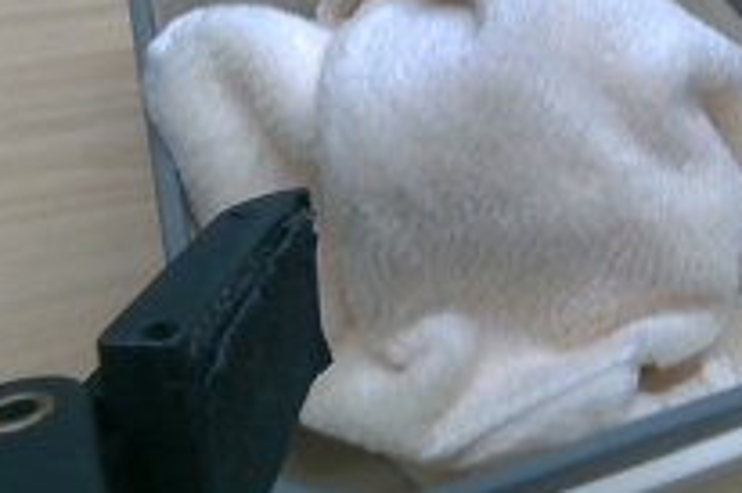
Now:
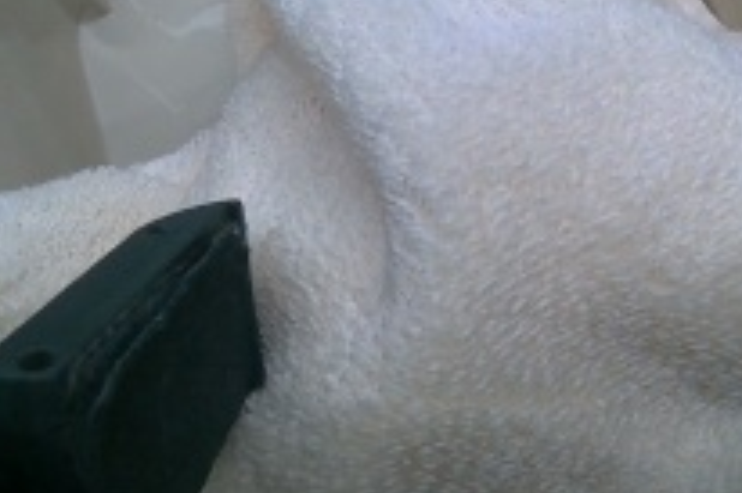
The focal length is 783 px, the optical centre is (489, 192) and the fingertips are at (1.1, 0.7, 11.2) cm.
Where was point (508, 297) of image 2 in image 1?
[537, 32]
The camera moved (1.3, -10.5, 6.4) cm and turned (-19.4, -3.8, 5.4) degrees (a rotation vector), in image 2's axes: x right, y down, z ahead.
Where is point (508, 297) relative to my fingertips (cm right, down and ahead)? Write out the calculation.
Same point in image 1: (537, 32)
Lens distortion: small
Corrected for the turn = (537, 32) rotated by (19.4, 3.8, -5.4) degrees = (569, -287)
Shift in y = -287 − 297 = -584 px
Pixels from centre = -287 − 192 = -479 px
Depth = (focal length × move down − pixels from centre × move ahead) ÷ shift = (783 × (-10.5) − (-479) × 6.4) ÷ (-584) = (-8221.5 − (-3065.6)) ÷ (-584) = -5155.9 ÷ (-584) = 8.8 cm
Right of the camera = (x − centre x) × depth ÷ focal length = (508 − 489) × 8.8 ÷ 783 = 0.2 cm
Down from the camera = (y − centre y) × depth ÷ focal length = (297 − 192) × 8.8 ÷ 783 = 1.2 cm
From the fingertips = (right, down, depth) − fingertips = (0.2, 1.2, 8.8) − (1.1, 0.7, 11.2) = (-0.9, 0.5, -2.4) cm
Would the fingertips close on that exact spot? yes
